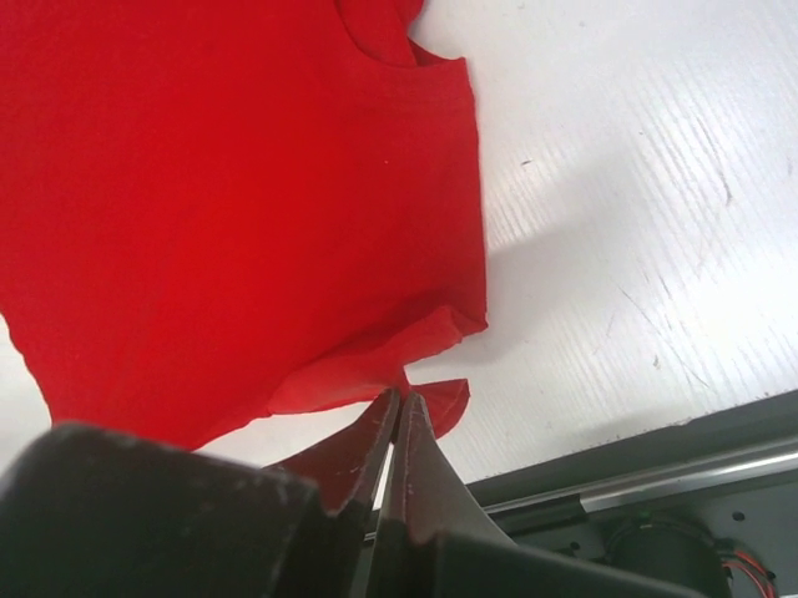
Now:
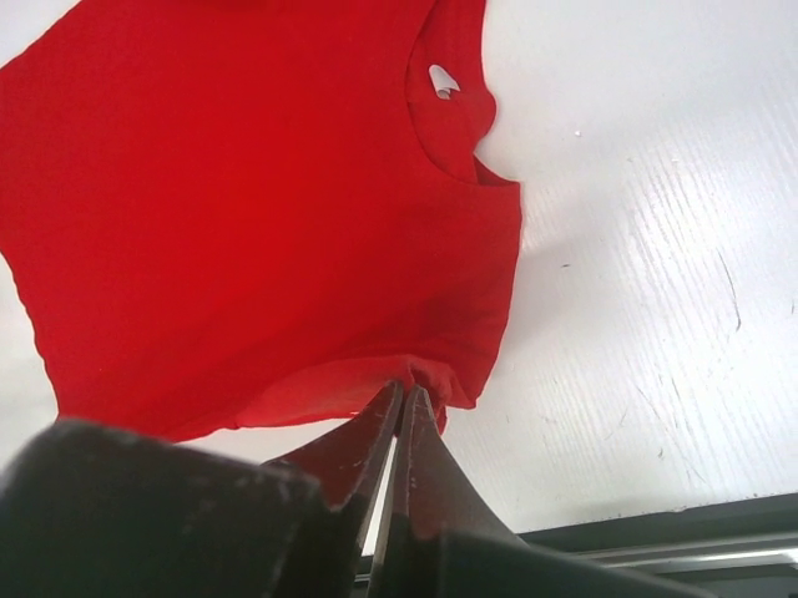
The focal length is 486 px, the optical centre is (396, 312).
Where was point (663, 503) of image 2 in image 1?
[666, 418]
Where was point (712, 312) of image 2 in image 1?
[697, 189]
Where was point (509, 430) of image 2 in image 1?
[487, 358]
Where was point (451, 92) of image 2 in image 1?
out of view
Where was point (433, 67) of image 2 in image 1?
out of view
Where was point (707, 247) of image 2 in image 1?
[683, 112]
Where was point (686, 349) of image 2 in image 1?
[672, 238]
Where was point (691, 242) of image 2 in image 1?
[663, 109]
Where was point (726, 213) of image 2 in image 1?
[700, 68]
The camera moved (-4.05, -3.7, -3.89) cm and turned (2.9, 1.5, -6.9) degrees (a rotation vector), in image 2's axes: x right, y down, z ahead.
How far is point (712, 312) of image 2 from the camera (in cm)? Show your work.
Same point in image 1: (697, 189)
Lens distortion: small
Without the rotation = (697, 189) rotated by (-2.9, -1.5, 6.9) degrees = (688, 252)
Parallax in y = 252 - 312 = -60 px
Pixels from centre = 252 - 312 = -60 px
Depth = (focal length * move down - pixels from centre * move ahead) / parallax = (486 * (-3.7) - (-60) * (-3.89)) / (-60) = (-1798.2 - 233.4) / (-60) = -2031.6 / (-60) = 33.9 cm
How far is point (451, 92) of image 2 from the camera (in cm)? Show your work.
Same point in image 1: out of view, so can't triangulate
Depth by eye ≈ 34.4 cm
